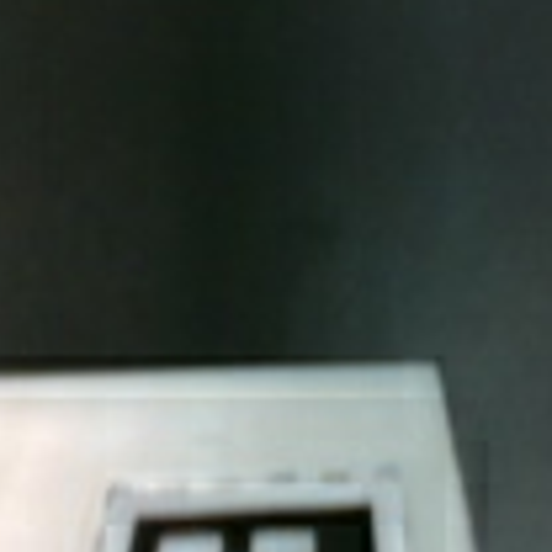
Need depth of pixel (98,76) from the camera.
133mm
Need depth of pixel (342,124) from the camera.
134mm
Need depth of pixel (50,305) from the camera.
140mm
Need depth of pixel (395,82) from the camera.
132mm
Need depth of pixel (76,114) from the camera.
134mm
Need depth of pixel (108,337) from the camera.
141mm
